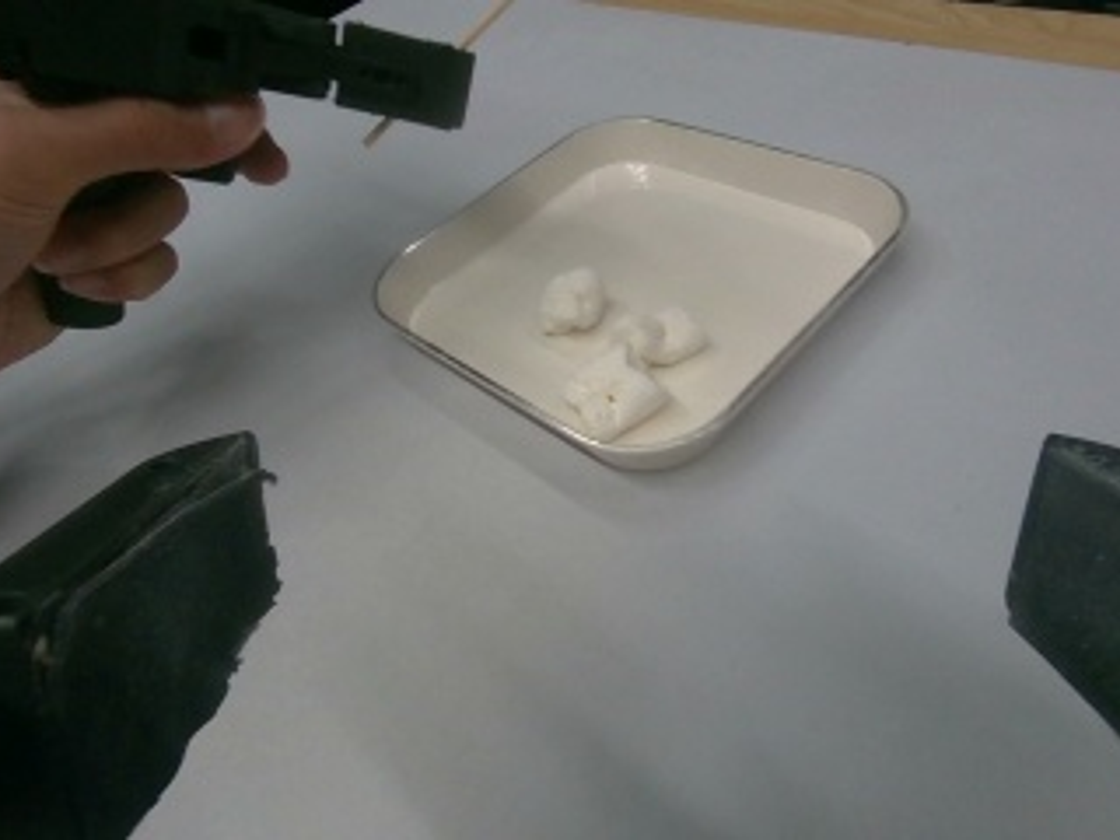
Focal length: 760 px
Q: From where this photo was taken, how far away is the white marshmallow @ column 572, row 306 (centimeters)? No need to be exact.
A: 26 centimeters
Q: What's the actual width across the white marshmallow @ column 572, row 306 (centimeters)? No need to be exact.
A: 2 centimeters
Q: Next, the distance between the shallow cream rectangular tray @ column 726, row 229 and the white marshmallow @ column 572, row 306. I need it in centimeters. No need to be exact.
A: 7 centimeters
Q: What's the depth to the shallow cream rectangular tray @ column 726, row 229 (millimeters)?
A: 291 millimeters
